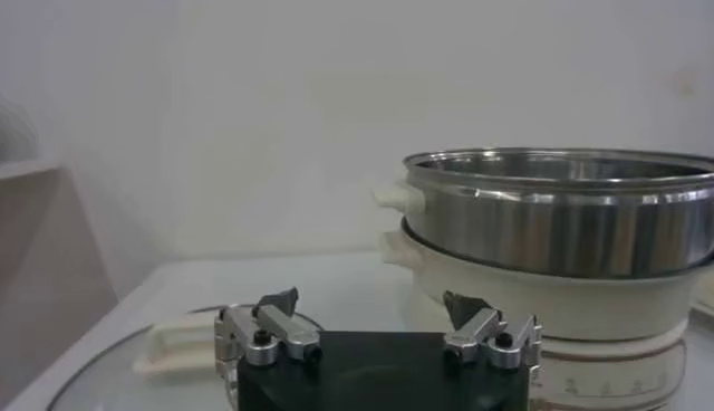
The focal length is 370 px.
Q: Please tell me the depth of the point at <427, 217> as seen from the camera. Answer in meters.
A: 0.346m
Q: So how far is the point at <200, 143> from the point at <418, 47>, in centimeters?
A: 44.5cm
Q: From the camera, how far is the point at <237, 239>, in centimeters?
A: 73.6cm
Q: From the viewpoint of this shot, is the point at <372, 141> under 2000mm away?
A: yes
